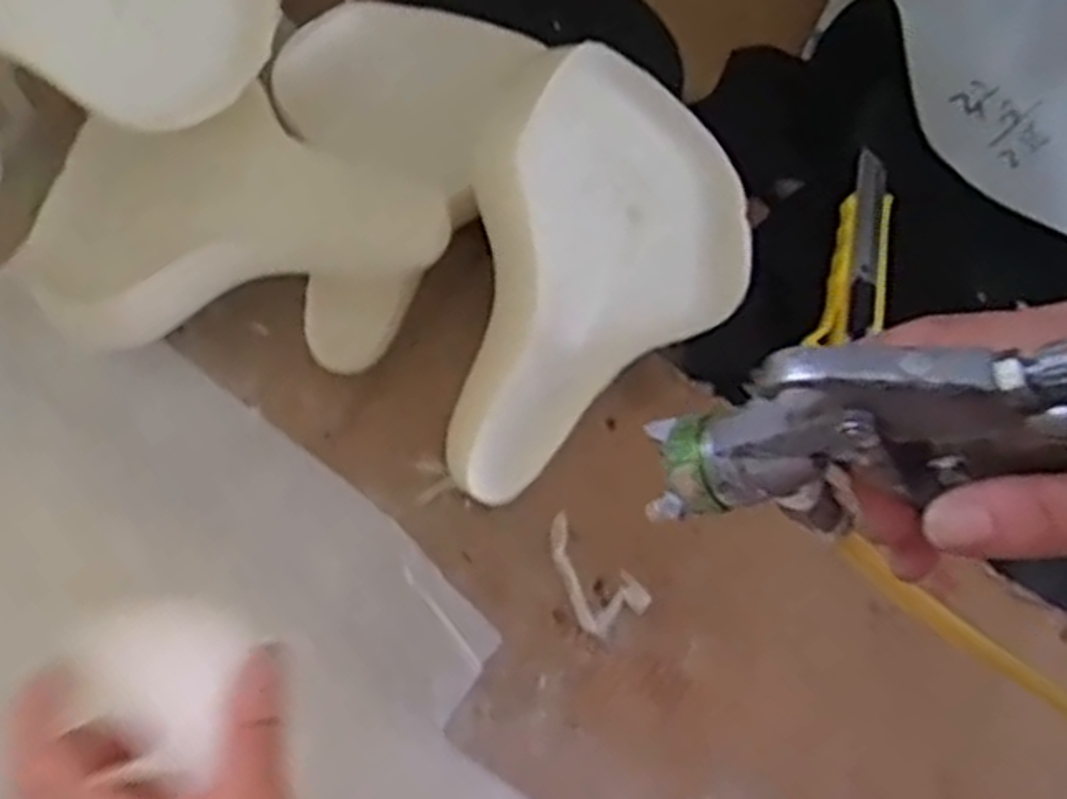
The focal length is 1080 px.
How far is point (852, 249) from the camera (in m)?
0.661
